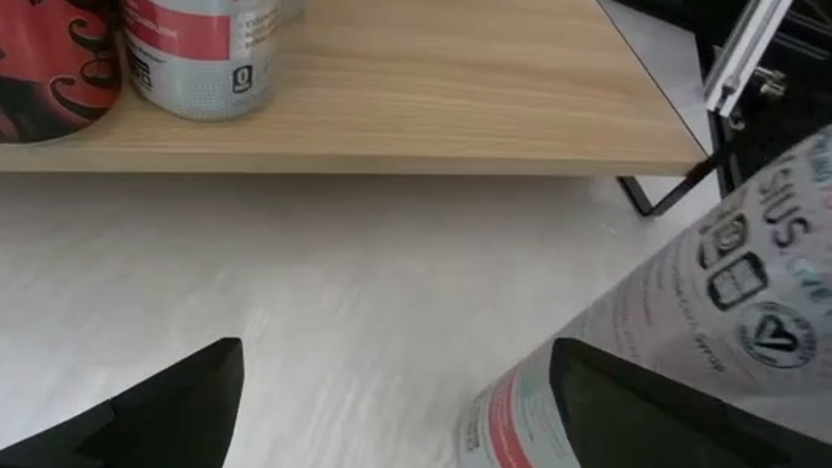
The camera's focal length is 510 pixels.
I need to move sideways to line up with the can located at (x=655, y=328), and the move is 5.7 centimeters right.
